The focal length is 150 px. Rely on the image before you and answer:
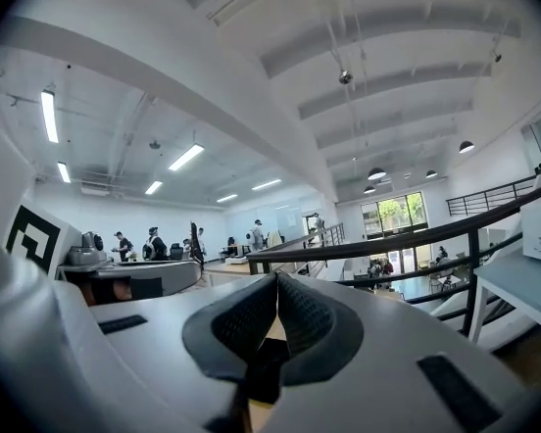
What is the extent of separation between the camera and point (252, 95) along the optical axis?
1504mm

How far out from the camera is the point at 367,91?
88.38 inches

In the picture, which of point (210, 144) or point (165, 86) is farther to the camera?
point (210, 144)

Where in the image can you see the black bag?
[265,358]

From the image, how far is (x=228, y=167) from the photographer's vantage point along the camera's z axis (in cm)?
544.4

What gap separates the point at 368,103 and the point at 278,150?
317.3 cm

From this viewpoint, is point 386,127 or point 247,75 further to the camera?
point 386,127

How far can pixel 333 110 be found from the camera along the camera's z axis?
3.016m

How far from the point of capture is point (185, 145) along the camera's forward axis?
3724mm

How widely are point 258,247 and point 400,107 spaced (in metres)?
6.110

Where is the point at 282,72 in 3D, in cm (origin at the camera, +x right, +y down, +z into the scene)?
(17.8, -243.3, 185.3)

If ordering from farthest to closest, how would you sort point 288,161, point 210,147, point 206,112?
point 210,147 → point 288,161 → point 206,112

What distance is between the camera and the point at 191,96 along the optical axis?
84.2 centimetres

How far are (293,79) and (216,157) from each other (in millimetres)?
3418

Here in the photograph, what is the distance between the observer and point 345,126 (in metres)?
3.670

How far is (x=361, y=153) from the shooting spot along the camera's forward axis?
4.777m

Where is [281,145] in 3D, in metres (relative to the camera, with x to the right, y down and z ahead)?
(0.159, -1.037, 2.007)

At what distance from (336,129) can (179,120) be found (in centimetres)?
435.3
